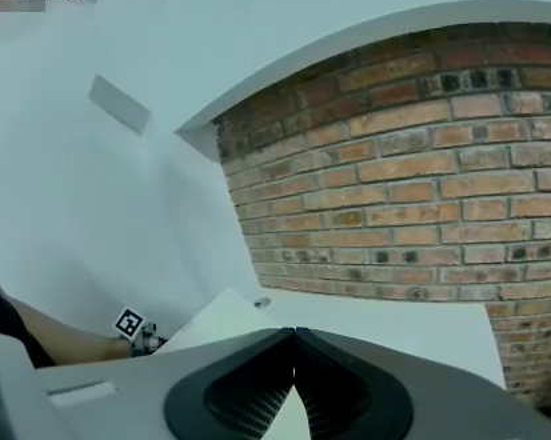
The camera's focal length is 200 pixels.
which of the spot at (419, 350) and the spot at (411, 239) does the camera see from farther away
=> spot at (411, 239)
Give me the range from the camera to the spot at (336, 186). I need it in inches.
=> 20.7
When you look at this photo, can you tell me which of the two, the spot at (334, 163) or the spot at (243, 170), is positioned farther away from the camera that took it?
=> spot at (243, 170)
